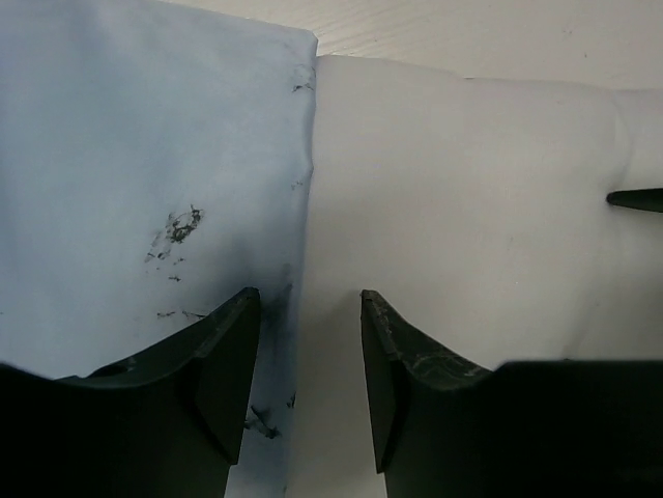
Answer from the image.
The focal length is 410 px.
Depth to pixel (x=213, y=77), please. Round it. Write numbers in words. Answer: Seventeen centimetres
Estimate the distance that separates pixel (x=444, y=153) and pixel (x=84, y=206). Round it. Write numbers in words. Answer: Fifteen centimetres
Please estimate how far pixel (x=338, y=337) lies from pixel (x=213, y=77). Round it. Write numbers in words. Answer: Twelve centimetres
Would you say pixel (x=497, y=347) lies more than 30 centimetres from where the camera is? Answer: No
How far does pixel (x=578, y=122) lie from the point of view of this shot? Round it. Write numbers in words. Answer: Nineteen centimetres
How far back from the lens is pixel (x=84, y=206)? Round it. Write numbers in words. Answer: Sixteen centimetres
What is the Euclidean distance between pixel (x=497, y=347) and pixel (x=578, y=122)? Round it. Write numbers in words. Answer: Eleven centimetres
